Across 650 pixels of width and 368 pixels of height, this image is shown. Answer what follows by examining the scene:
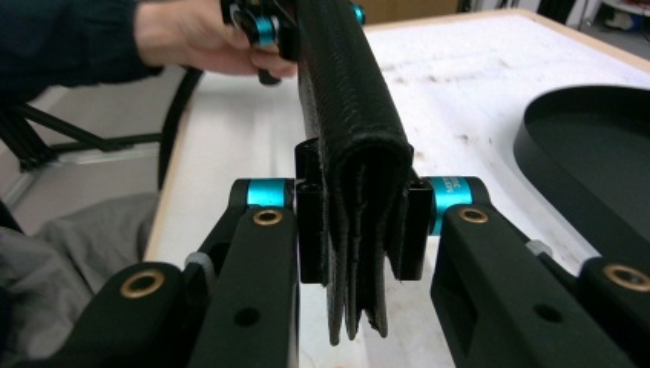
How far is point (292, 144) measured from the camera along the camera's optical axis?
1.012 ft

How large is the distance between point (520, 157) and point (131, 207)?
394 millimetres

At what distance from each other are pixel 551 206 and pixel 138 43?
391 millimetres

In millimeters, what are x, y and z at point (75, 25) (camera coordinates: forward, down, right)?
(317, -152, -239)

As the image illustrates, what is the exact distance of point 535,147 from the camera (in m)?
0.241

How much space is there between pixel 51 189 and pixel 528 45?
127.4cm

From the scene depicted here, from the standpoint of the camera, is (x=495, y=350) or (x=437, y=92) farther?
(x=437, y=92)

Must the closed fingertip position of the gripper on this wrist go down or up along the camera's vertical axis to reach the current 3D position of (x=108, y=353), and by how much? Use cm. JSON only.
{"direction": "down", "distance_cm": 1.7}

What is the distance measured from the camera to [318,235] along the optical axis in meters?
0.087

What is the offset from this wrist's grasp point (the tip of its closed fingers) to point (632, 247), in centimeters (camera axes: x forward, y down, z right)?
(6.8, 2.8, 15.9)

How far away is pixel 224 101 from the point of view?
15.00 inches

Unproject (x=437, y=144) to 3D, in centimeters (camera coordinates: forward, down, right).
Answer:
(29.4, -3.4, 10.0)

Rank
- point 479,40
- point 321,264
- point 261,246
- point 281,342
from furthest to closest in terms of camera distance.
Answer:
1. point 479,40
2. point 321,264
3. point 261,246
4. point 281,342

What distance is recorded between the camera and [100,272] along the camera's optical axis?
32.7 centimetres

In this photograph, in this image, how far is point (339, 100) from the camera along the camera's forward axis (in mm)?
89

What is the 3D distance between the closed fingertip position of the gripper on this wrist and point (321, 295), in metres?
0.101

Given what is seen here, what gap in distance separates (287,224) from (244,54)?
303 millimetres

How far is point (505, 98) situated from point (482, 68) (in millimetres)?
78

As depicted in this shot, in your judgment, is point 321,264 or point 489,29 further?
point 489,29

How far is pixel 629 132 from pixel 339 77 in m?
0.325

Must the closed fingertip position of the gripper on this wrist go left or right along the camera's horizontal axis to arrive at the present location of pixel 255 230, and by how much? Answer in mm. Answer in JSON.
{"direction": "left", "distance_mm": 24}

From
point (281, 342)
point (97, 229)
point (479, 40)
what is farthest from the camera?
point (479, 40)

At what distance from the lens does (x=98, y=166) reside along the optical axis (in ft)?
3.581

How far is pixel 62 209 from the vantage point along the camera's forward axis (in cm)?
95.5

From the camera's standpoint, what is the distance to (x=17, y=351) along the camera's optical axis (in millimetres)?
264

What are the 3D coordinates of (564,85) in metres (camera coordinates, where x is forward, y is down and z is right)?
(0.360, -0.107, 0.261)

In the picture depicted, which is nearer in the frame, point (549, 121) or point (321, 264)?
point (321, 264)
